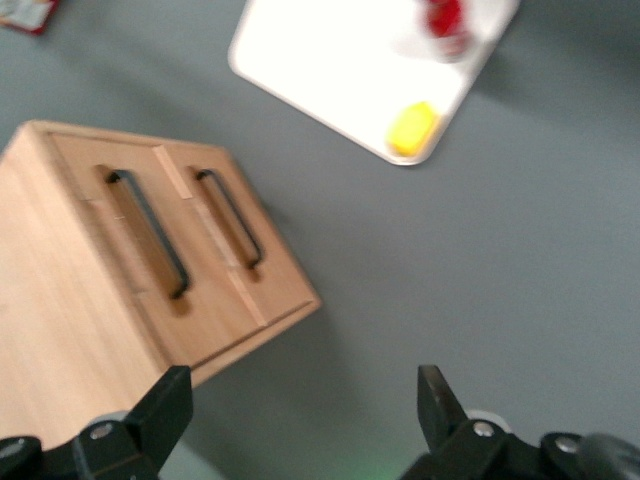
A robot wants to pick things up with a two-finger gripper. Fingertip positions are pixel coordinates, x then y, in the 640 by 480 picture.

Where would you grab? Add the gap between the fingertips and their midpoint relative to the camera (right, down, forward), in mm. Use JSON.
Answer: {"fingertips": [[391, 117], [437, 143]], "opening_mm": 78, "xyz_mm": [128, -159, 555]}

